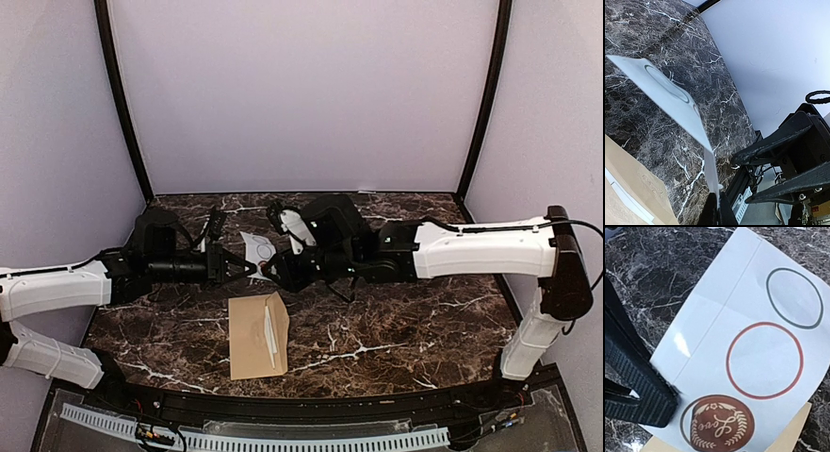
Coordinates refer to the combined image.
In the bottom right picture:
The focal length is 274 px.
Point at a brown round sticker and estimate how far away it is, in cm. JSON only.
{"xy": [720, 425], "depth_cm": 11.0}
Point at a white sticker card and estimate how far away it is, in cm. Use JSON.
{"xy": [755, 344], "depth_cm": 10.8}
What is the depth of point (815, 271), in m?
0.34
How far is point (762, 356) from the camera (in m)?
0.11
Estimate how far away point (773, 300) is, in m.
0.11
